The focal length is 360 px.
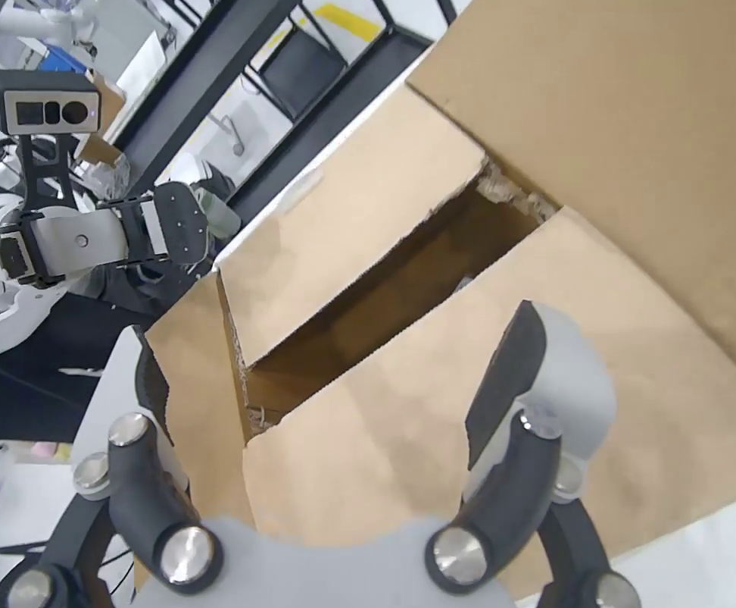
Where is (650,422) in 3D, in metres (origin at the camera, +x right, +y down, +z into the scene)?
(0.100, 0.043, 0.134)

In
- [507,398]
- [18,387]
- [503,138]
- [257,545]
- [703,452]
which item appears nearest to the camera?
[257,545]

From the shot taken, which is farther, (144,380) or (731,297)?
(731,297)

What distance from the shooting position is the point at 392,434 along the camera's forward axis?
0.607 feet

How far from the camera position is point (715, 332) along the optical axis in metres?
0.131

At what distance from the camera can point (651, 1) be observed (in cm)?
16.8

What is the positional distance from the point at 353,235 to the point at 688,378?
0.190 meters

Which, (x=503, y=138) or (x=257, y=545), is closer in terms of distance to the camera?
(x=257, y=545)

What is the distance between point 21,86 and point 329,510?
1.023ft

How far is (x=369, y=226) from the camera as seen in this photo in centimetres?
25.1

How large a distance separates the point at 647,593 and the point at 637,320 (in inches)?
8.07

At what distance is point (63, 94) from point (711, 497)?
382 millimetres

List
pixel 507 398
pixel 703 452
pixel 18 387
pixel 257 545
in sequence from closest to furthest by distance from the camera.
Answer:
pixel 257 545 → pixel 507 398 → pixel 703 452 → pixel 18 387

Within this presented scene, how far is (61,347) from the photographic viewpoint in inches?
24.83

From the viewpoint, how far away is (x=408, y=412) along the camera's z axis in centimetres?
18.4

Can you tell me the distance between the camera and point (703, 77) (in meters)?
0.148

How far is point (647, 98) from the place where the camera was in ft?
0.530

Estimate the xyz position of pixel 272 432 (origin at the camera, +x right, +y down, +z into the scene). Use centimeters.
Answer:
(-5.9, 8.1, 22.6)

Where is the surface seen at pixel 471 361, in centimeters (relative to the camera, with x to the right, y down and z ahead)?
(4.7, 2.8, 17.4)

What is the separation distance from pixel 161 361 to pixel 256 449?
0.503ft

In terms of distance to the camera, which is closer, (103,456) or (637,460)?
(103,456)

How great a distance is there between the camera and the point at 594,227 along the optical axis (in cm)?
16.6
